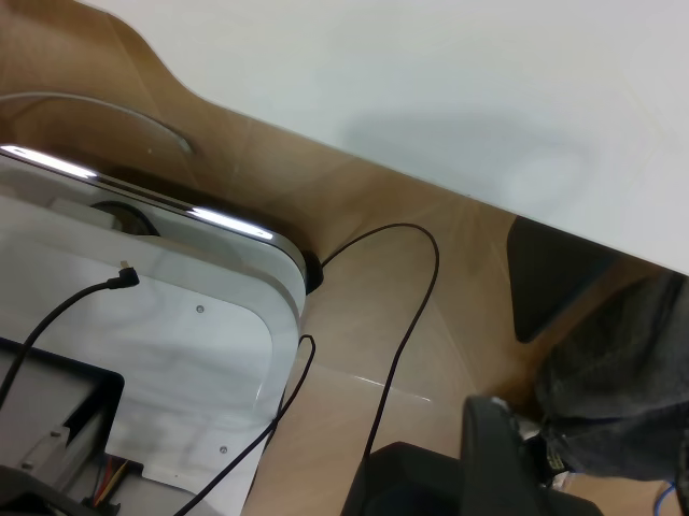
In this image, the depth of pixel x=451, y=176 is roughly 36.4 centimeters.
The estimated depth of pixel x=544, y=380 from the camera is 114.0 centimeters.
The z-distance from the camera to the white equipment housing at x=163, y=324 is 62.1 centimeters.
The nearer to the camera, of pixel x=173, y=269 and the dark cloth at x=624, y=399, is pixel x=173, y=269.
The distance between the camera and pixel x=142, y=324 comes out to 62.1 centimeters.
Pixel x=341, y=65 lies at roughly 34.9 centimeters from the camera.
